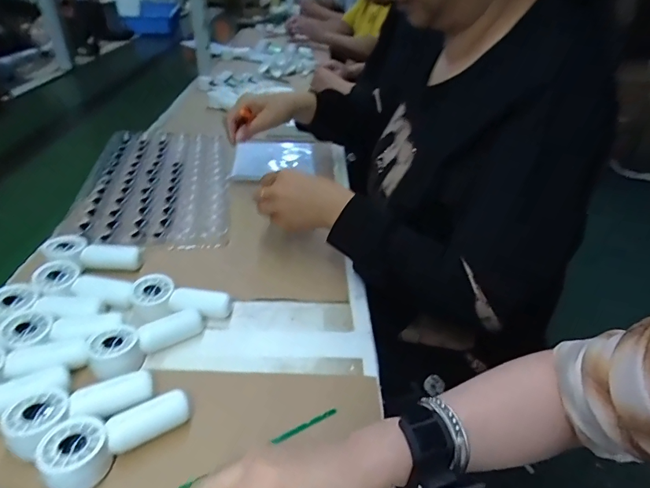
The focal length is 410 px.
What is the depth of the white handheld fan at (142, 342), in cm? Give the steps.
Edge pixels: (87, 360), (204, 325)
Real span: about 12.8 cm
Span in the image = sqrt((204 - 87)^2 + (360 - 325)^2) = 122 px
Distance = focal length * real span / span in the image = 410 * 12.8 / 122 = 43.0 cm
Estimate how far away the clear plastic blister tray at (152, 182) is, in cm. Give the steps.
Edge pixels: (56, 227), (229, 227)
Real span: about 30.6 cm
Span in the image = 229 - 56 = 173 px
Distance = focal length * real span / span in the image = 410 * 30.6 / 173 = 72.5 cm
